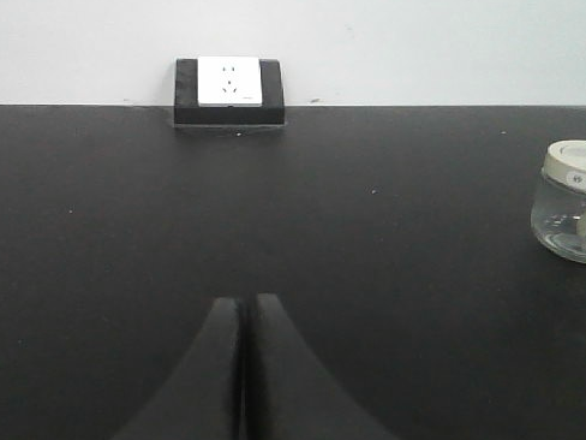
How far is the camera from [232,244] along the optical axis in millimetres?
491

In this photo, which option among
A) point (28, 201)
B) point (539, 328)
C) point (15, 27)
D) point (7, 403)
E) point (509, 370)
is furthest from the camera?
point (15, 27)

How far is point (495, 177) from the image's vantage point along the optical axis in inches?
25.66

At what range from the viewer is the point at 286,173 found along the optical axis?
2.081ft

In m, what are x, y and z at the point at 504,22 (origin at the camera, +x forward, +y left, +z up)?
(0.852, -0.299, 0.281)

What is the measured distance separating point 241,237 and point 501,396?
0.234 m

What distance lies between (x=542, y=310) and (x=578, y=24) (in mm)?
602

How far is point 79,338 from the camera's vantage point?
1.221ft

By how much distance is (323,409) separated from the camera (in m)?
0.078

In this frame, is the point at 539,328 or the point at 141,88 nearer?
the point at 539,328

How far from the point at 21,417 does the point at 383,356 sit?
0.214 m

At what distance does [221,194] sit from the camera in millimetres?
578

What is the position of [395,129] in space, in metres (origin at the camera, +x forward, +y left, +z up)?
(0.786, -0.135, 0.120)

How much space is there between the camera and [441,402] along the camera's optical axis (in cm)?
35.0

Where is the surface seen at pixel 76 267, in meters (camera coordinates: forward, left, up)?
(0.444, 0.167, -0.037)

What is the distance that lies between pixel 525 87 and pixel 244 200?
0.547m

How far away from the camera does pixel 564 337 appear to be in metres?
0.410

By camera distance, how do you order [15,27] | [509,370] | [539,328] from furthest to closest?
[15,27] → [539,328] → [509,370]

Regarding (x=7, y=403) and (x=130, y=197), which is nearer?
(x=7, y=403)

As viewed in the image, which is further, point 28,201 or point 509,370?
point 28,201

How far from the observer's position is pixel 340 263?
474 mm

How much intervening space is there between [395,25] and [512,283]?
1.599 ft

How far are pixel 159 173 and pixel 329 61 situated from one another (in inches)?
13.73
